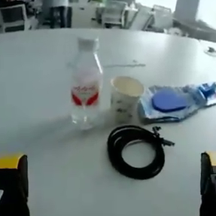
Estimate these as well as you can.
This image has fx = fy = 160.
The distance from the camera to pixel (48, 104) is 36.4 cm.
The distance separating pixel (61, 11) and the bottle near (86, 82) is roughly 280.3 cm.
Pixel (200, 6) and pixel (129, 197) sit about 304.2 cm from each other.
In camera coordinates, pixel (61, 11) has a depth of 236.6 cm.
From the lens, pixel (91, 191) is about 22.3 cm away.
